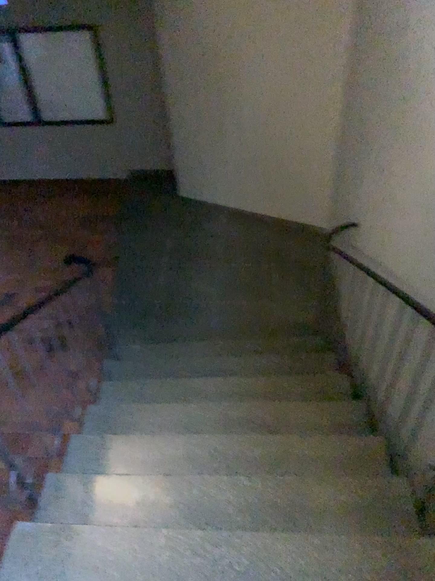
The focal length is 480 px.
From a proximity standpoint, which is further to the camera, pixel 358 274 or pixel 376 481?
pixel 358 274

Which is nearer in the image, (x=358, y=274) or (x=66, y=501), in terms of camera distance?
(x=66, y=501)

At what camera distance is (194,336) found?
4164 millimetres

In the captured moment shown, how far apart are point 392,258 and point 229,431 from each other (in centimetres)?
148

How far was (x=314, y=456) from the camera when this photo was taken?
237cm

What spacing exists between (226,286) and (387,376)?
7.59ft

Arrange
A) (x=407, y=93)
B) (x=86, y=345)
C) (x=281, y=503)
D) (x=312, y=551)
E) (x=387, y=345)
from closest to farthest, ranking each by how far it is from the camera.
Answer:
(x=312, y=551)
(x=281, y=503)
(x=407, y=93)
(x=387, y=345)
(x=86, y=345)

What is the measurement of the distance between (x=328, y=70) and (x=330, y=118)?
43cm

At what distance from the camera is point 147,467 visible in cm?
231

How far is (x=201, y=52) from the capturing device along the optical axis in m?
4.86

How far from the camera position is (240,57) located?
4.59 meters

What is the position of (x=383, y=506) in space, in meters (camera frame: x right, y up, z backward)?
(0.70, -0.93, -2.03)

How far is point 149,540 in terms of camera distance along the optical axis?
184 centimetres

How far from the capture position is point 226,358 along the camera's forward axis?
3.66 m

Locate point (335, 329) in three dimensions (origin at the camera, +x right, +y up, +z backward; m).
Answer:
(1.07, -0.40, -4.35)

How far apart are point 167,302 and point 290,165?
1.89 m

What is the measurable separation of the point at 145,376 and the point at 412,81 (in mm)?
2481

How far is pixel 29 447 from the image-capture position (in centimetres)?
376

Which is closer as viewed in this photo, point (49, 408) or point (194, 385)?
point (194, 385)

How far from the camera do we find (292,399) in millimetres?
2977

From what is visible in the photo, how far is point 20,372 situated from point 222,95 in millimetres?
3361

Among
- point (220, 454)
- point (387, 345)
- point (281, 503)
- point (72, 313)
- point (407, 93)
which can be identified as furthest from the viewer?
point (72, 313)

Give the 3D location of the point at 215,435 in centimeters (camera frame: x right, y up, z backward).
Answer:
(-1, -80, -256)
